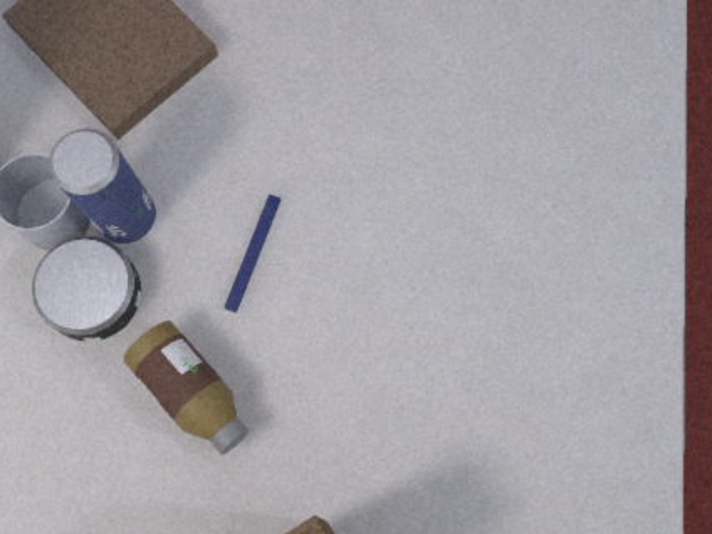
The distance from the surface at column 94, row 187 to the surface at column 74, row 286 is 4.6in.
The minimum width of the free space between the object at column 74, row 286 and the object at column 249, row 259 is 2.9in.
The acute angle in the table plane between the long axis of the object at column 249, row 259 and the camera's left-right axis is 70°.
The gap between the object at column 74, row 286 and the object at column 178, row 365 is 1.2in.
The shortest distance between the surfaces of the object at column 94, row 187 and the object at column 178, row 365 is 3.4in.
